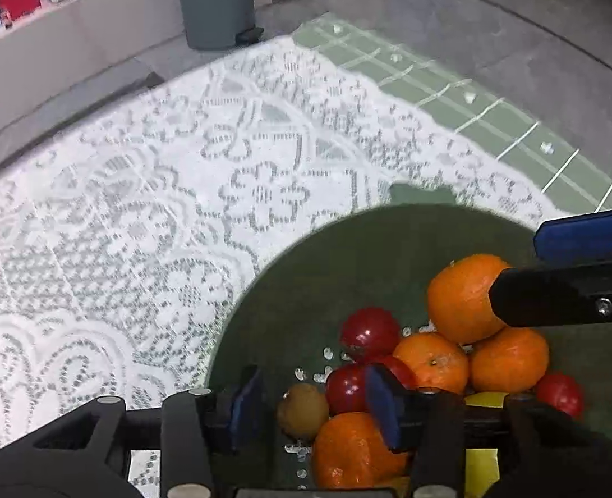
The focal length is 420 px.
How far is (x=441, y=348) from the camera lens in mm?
198

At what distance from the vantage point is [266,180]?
0.32 m

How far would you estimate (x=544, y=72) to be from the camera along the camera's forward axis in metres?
1.29

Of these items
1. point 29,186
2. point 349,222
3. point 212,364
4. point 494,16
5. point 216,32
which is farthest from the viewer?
point 494,16

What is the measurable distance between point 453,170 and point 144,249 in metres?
0.25

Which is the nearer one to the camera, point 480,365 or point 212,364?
point 212,364

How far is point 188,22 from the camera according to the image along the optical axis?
1265 mm

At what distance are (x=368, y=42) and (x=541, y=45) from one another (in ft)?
4.90

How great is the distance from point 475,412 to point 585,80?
1.76m

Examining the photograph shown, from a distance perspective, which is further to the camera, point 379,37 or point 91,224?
point 379,37

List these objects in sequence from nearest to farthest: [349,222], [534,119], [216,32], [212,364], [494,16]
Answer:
1. [212,364]
2. [349,222]
3. [534,119]
4. [216,32]
5. [494,16]

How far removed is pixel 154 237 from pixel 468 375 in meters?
0.23

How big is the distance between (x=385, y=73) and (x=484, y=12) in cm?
169.1

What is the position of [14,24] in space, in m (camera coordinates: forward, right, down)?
(0.960, -0.936, -0.741)

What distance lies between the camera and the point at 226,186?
32.0 cm

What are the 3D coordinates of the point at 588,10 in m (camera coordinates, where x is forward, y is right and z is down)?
(1.955, 1.836, -1.613)

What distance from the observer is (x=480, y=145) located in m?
0.35

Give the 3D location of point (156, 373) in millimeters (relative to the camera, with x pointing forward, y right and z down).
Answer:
(230, -90, 73)

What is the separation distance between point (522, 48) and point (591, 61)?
0.40 m

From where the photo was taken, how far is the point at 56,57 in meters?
1.10

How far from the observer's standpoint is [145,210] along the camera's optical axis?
0.31 meters

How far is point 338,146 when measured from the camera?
1.131 ft
